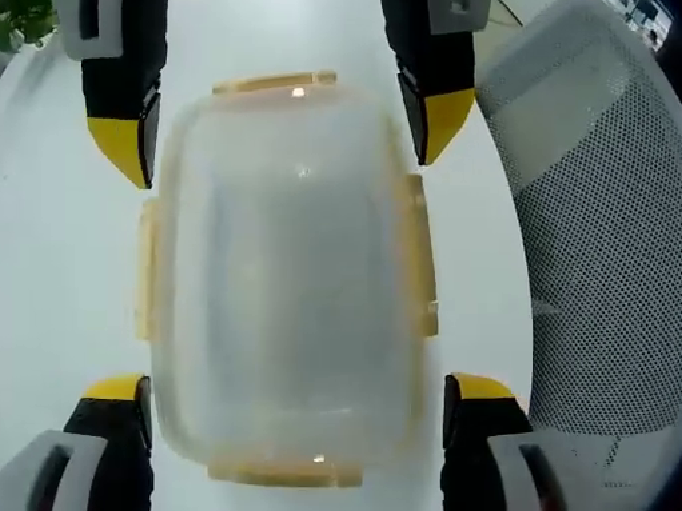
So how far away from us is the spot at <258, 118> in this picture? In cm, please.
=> roughly 18.9 centimetres
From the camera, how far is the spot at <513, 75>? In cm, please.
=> roughly 17.7 centimetres
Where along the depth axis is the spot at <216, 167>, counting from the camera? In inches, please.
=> roughly 7.1 inches
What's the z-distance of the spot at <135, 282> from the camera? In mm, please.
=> roughly 162 millimetres
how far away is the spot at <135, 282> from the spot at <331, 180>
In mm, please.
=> roughly 157 millimetres
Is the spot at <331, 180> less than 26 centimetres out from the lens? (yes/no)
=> yes
